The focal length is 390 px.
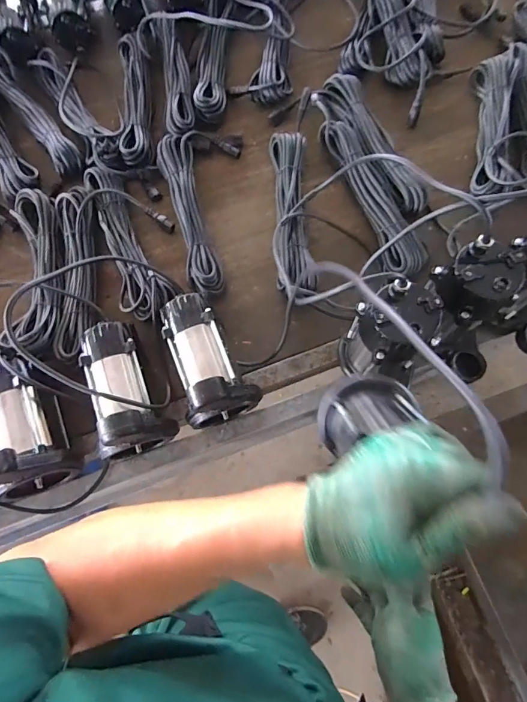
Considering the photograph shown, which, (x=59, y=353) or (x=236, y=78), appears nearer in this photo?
(x=59, y=353)

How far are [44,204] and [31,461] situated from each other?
483 millimetres

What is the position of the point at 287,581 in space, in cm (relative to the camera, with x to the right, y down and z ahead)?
(7.8, 74.2, 124.3)

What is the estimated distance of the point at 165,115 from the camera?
2.651ft

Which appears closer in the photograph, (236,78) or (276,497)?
(276,497)

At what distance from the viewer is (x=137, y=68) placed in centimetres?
81.7

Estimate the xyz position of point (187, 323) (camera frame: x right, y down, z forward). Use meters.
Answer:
(-0.120, -0.044, 0.612)

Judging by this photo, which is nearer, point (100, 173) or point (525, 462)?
point (100, 173)

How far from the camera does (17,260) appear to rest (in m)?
0.75

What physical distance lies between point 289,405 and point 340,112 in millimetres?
614

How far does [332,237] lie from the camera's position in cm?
73.9

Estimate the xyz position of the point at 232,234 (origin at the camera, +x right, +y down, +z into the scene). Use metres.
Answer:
(-0.061, -0.229, 0.762)

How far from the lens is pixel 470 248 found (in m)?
0.50

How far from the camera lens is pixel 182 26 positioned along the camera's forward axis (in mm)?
845

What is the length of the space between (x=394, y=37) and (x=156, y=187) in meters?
0.58

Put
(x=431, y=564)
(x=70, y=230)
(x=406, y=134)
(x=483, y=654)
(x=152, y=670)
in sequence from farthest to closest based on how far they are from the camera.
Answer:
(x=406, y=134), (x=70, y=230), (x=483, y=654), (x=152, y=670), (x=431, y=564)

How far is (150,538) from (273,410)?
1.241ft

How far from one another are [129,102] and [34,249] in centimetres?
37.8

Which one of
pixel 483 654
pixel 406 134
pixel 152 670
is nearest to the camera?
pixel 152 670

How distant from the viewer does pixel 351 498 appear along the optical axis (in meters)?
0.25

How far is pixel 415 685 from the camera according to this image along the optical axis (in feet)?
1.27

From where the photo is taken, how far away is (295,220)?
70.6 centimetres

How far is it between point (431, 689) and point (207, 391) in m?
0.39
